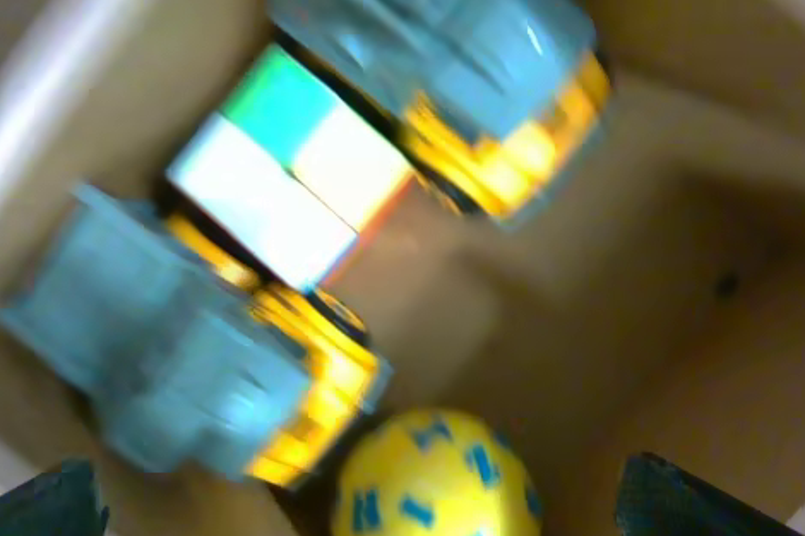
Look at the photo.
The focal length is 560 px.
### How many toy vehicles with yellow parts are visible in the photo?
There are two toy vehicles visible.

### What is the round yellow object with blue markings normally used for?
It is a ball, which is normally used for play.

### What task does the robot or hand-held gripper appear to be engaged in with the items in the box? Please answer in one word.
Picking

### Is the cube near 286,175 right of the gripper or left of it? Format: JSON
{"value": "left"}

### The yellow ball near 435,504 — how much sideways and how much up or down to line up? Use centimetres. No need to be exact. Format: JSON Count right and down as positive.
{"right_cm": 2, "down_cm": 5}

